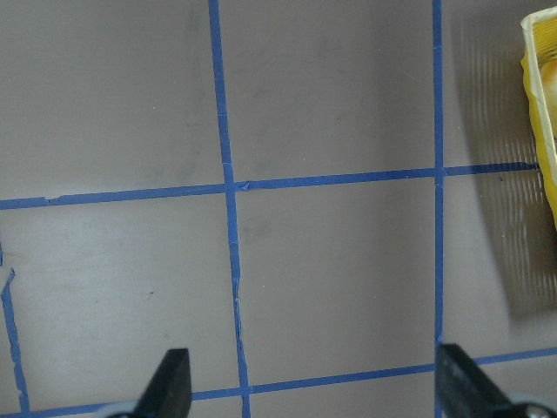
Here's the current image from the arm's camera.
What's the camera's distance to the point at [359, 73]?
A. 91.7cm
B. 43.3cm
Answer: B.
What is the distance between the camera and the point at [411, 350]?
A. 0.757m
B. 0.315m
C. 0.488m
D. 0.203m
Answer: C.
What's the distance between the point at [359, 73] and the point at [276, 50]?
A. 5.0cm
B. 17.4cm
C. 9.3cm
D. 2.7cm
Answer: C.
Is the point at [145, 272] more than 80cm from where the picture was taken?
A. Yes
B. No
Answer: B.
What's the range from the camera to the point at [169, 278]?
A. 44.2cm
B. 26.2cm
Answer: A.
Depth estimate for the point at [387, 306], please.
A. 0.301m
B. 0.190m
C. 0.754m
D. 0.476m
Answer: D.
